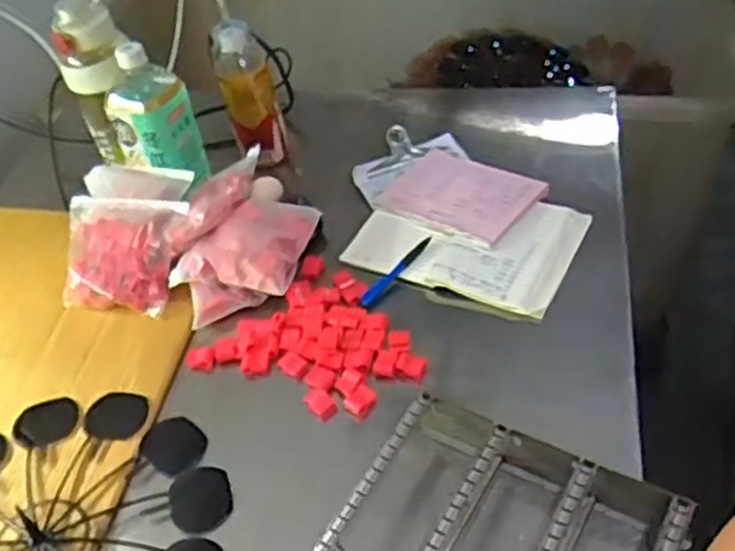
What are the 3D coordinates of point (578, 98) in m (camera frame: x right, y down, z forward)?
(0.325, -0.273, 1.182)

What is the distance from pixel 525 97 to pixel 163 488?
2.590 feet

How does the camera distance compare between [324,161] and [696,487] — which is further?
[696,487]

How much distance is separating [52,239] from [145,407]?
0.291 metres

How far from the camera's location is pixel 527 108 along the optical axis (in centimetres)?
119.2

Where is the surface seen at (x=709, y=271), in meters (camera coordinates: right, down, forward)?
(0.731, -0.009, 1.632)

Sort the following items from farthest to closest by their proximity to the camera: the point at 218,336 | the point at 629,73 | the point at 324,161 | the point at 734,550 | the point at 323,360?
1. the point at 629,73
2. the point at 324,161
3. the point at 218,336
4. the point at 323,360
5. the point at 734,550

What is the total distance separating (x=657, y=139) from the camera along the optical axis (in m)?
1.280

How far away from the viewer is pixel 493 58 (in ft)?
5.720

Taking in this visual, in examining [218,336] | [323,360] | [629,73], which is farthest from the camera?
[629,73]

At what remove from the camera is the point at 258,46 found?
102.5cm

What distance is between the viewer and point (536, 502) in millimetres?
685

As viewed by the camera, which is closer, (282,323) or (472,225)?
(282,323)

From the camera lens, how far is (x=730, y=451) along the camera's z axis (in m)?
1.679

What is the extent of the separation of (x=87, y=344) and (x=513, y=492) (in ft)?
1.564

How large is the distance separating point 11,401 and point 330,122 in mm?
602

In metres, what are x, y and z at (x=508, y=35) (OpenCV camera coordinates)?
(0.329, -0.561, 1.801)

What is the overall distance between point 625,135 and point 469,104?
10.17 inches

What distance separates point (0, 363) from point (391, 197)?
1.577 ft

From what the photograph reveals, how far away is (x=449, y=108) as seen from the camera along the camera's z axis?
3.900 ft

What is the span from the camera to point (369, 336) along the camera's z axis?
808 millimetres

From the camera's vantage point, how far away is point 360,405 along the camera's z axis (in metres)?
0.756

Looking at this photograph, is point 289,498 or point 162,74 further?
point 162,74
